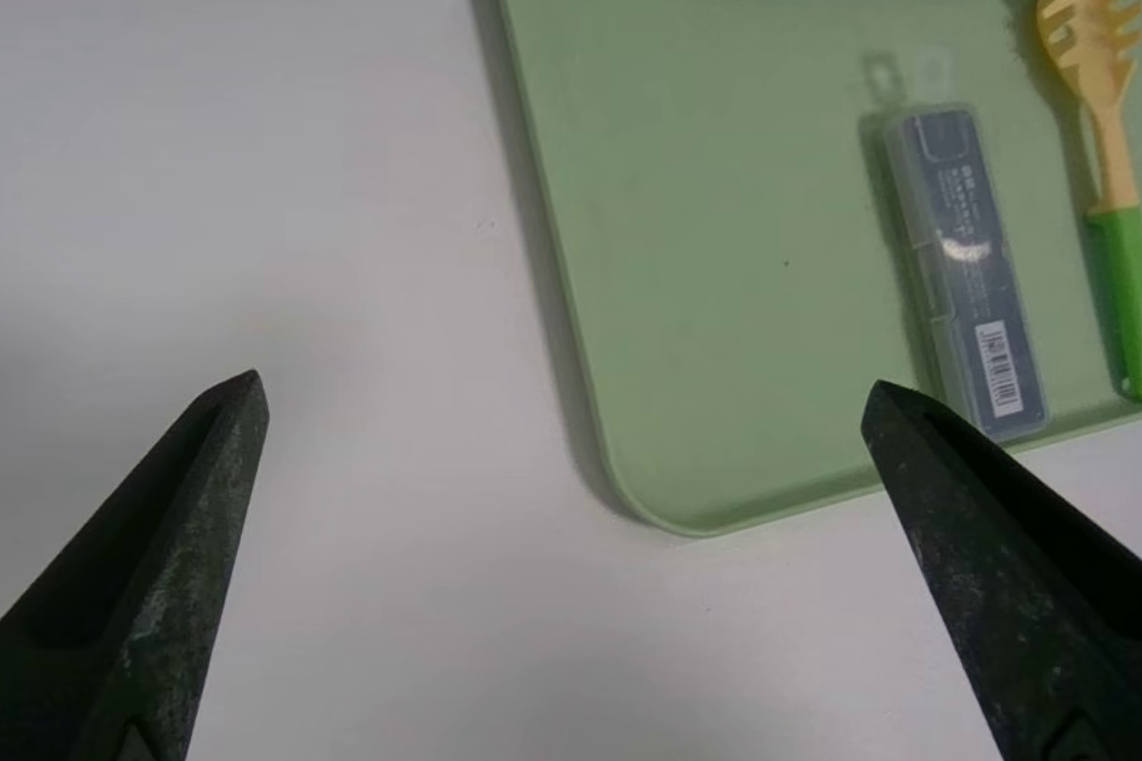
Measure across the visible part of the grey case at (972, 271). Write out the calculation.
Physical span ≈ 3.5 cm
Edge pixels: (920, 284), (1011, 262)
Apparent span = sqrt((1011 - 920)^2 + (284 - 262)^2) = 94 px
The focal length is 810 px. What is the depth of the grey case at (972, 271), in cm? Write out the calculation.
Depth = focal length * physical span / apparent span = 810 * 3.5 / 94 = 30.2 cm
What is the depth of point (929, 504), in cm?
10.3
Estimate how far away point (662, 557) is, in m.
0.28
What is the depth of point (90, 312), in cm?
24.1
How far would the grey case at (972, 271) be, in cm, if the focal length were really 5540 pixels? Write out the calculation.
Depth = focal length * physical span / apparent span = 5540 * 3.5 / 94 = 206.3 cm
